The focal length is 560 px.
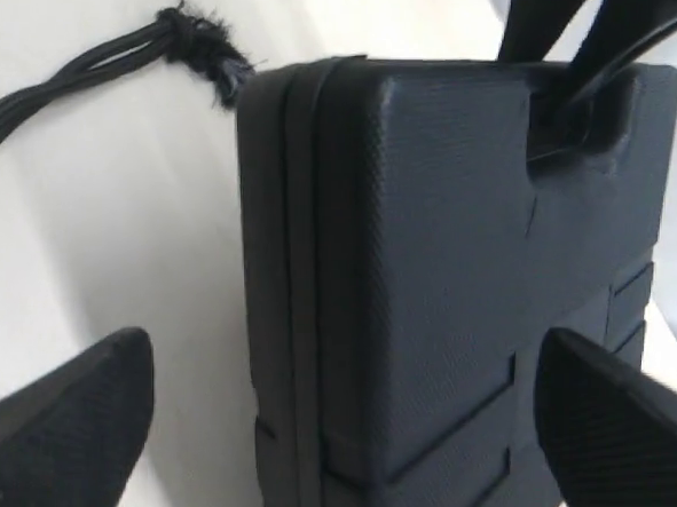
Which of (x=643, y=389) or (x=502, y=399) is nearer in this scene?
(x=643, y=389)

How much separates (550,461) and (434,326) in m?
0.041

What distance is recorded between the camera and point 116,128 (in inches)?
10.03

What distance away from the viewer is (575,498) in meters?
0.095

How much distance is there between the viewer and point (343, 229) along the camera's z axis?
120 mm

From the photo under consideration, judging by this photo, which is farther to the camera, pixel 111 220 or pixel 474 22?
pixel 474 22

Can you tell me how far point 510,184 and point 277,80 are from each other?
2.64 inches

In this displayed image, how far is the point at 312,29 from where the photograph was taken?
1.297 ft

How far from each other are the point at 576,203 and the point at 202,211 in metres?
0.166

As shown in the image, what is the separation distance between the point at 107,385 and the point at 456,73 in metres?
0.096

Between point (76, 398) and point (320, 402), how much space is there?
65mm

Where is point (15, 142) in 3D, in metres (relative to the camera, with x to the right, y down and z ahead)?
(-0.129, -0.044, 0.224)

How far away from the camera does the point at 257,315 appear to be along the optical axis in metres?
0.150

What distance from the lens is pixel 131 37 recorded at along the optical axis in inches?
10.83

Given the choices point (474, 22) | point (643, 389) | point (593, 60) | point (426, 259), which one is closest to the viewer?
point (643, 389)

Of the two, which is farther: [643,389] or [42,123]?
[42,123]

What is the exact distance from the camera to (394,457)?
13.4 centimetres

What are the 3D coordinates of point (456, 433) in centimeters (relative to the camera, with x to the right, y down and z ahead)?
(3.1, 4.8, 15.2)

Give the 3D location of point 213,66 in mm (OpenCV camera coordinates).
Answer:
(-68, -102, 306)

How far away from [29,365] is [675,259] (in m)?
0.593

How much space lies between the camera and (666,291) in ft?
1.962

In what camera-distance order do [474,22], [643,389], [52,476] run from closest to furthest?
[52,476] < [643,389] < [474,22]

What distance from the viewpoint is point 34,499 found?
2.62 inches
